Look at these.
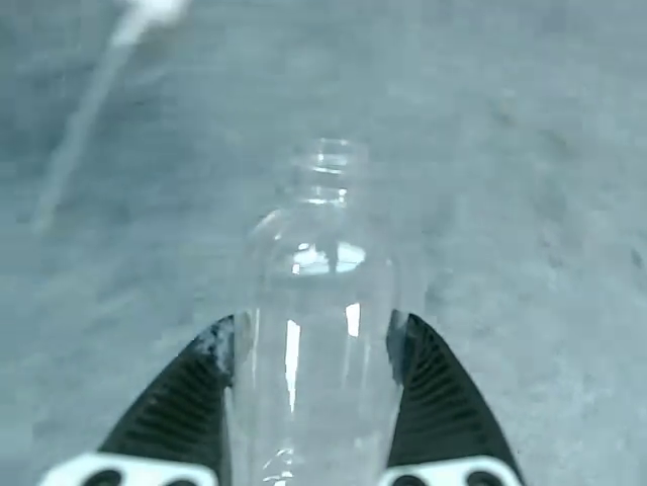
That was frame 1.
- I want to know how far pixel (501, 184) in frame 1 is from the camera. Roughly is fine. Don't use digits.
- Ten inches
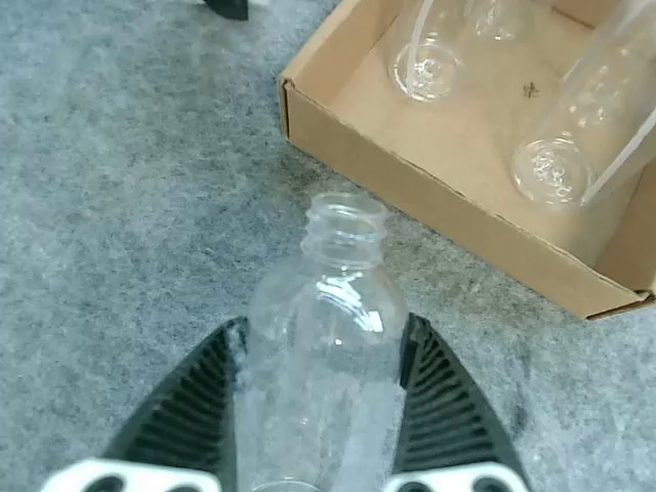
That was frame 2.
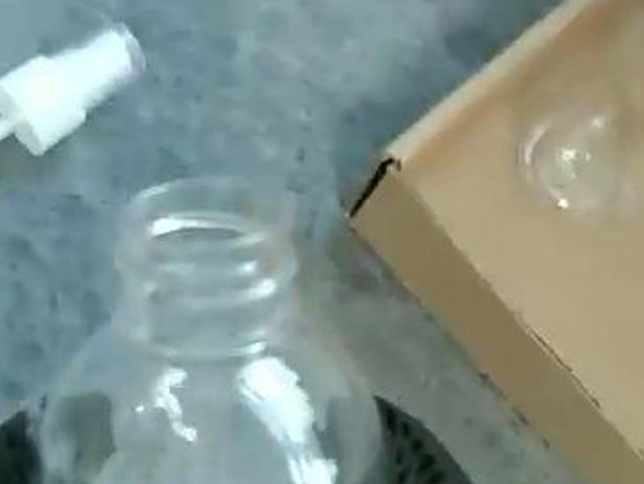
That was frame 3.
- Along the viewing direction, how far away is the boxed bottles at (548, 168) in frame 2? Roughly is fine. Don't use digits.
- Eight inches
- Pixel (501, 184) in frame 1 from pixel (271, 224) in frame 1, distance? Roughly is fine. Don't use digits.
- Five inches
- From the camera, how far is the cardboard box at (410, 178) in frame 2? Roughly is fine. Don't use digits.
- Seven inches
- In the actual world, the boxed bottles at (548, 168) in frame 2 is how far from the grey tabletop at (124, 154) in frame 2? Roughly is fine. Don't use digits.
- Seven inches
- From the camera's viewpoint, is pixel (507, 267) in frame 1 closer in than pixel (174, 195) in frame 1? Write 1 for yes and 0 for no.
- 0
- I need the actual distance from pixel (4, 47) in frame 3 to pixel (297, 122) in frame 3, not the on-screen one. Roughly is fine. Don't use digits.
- Four inches
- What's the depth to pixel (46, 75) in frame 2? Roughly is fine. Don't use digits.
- Eight inches
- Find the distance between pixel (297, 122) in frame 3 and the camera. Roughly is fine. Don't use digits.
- Ten inches
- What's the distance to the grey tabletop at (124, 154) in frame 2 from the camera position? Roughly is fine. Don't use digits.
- Eight inches
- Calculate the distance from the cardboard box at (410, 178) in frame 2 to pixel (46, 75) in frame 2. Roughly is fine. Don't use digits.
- Seven inches
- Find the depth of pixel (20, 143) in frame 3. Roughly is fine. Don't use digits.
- Nine inches
